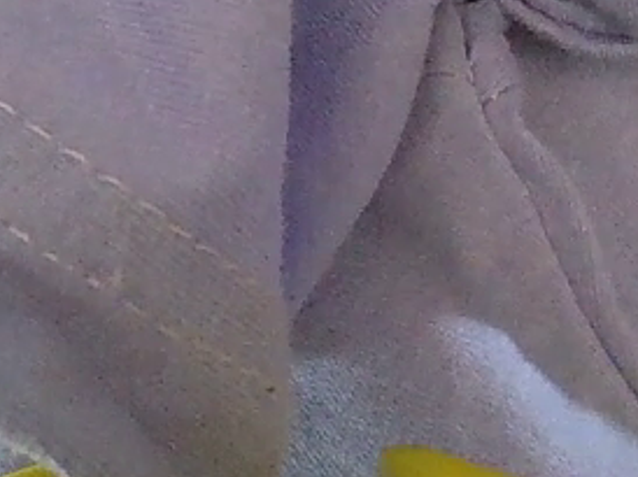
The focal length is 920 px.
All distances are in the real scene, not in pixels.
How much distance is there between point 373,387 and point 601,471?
0.095 feet

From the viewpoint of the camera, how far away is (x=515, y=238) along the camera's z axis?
0.384 ft

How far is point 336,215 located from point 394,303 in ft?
0.058

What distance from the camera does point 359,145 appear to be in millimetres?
105

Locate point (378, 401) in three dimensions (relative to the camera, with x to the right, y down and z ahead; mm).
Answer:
(7, 20, 118)

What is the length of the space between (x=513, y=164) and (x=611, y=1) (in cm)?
2.3

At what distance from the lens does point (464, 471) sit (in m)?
0.086

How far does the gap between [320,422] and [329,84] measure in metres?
0.043

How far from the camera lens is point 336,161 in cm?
10.5

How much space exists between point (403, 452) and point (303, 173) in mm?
33

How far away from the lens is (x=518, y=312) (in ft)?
0.387

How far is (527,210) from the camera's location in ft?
0.384

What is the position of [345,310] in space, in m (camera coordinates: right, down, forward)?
(0.003, 0.009, 0.118)

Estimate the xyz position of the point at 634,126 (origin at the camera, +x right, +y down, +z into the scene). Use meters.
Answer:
(0.041, -0.015, 0.121)

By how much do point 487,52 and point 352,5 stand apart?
22 mm

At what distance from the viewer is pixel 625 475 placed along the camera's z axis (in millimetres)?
116

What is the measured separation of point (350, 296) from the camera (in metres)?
0.118

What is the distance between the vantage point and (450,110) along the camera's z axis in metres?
0.113
